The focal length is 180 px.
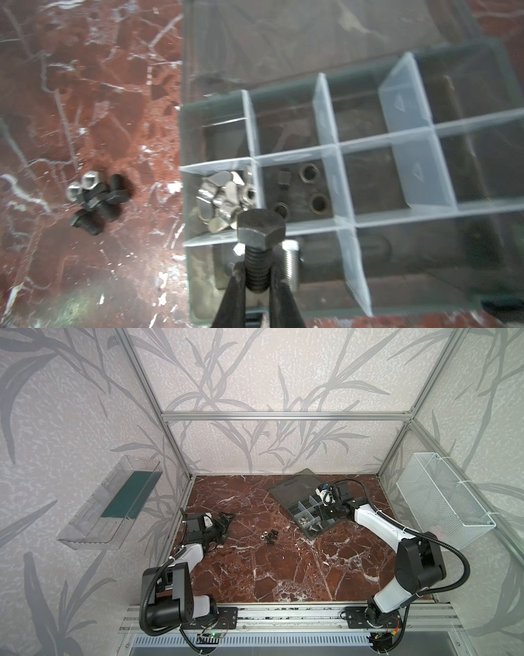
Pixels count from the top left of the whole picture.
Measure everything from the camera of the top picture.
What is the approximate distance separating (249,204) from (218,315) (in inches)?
5.06

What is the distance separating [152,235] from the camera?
23.3cm

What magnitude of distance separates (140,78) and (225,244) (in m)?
0.25

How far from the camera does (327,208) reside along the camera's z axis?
0.636 feet

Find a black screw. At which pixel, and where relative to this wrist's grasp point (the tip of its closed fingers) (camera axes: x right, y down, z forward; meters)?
(261, 230), offset (0.004, -0.025, -0.017)

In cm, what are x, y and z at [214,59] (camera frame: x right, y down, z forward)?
(-5.6, -13.6, 25.3)

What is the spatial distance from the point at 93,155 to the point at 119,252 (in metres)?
0.14

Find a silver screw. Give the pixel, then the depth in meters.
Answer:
(292,263), 0.185 meters

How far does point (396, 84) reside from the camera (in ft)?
0.58

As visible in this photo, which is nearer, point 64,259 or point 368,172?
point 368,172

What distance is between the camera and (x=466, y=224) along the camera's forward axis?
0.590ft

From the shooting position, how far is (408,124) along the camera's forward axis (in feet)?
0.56

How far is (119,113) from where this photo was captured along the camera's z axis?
0.877 ft

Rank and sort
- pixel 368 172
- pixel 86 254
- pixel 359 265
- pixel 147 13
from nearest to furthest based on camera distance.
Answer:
pixel 359 265
pixel 368 172
pixel 86 254
pixel 147 13

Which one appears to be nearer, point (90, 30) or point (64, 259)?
point (64, 259)

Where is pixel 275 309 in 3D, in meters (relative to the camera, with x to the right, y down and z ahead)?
(0.007, 0.047, 0.064)

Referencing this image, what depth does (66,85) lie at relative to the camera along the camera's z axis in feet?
0.96

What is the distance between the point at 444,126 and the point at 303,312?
179 millimetres

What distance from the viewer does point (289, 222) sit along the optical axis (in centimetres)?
20.6
